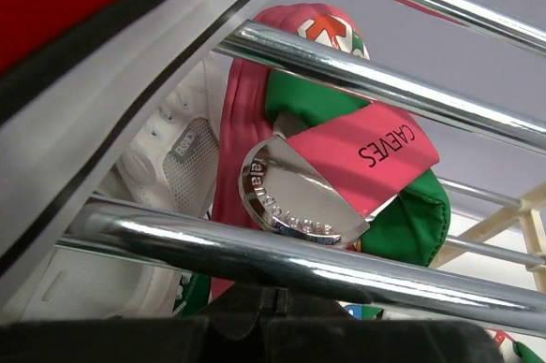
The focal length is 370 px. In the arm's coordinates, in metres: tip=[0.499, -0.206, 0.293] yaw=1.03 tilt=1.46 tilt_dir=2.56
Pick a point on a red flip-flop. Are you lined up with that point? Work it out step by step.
Red flip-flop: at (389, 152)
Where the gripper would land, going straight down: (283, 252)
Error right in the image ~ 0.032 m
Error up in the image ~ 0.032 m
Image right, in the arm's axes = (cos(yaw), sin(yaw)) = (cos(1.03), sin(1.03)) = (0.515, 0.857)
Image up, in the arm's axes = (-sin(yaw), cos(yaw)) = (-0.857, 0.515)
Move = error right * image right + error up * image up = 0.032 * (0.515, 0.857) + 0.032 * (-0.857, 0.515) = (-0.011, 0.044) m
Target = tip + move = (0.499, -0.206) + (-0.011, 0.044) = (0.488, -0.162) m
Distance to move = sqrt((-0.011)**2 + 0.044**2) = 0.045 m
Lined up (within 0.02 m)? 0.045 >= 0.02, so no
